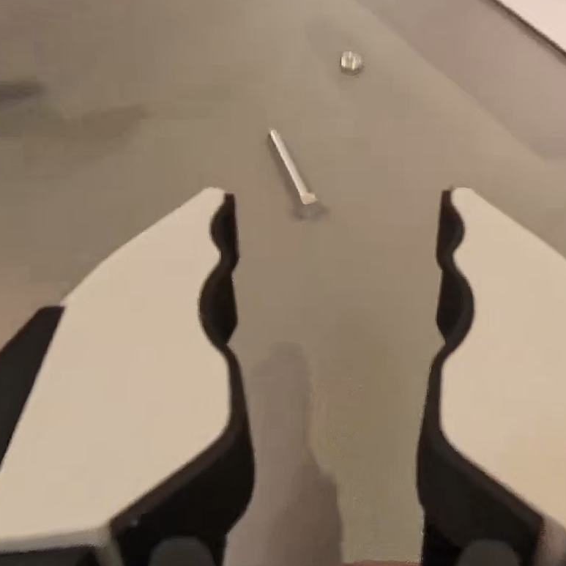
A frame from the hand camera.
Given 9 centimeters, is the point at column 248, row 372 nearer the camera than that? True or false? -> false
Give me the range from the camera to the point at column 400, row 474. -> 20.0 centimeters
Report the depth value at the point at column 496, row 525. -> 6.8 centimeters
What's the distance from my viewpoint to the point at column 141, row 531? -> 6.8 centimeters
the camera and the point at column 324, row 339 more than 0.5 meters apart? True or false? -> false
